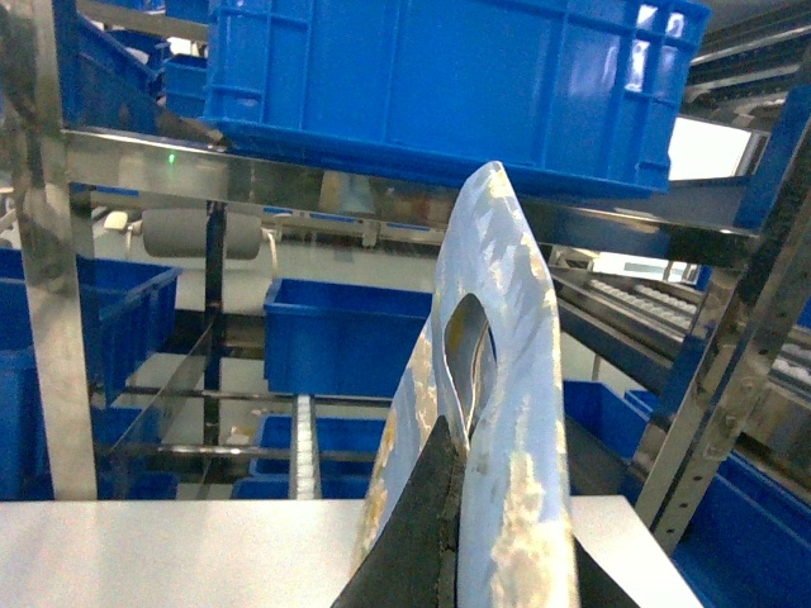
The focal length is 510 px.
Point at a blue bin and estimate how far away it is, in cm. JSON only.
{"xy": [415, 89], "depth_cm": 40.6}
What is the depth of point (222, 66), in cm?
37.9
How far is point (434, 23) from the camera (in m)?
0.398
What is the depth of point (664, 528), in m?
0.728
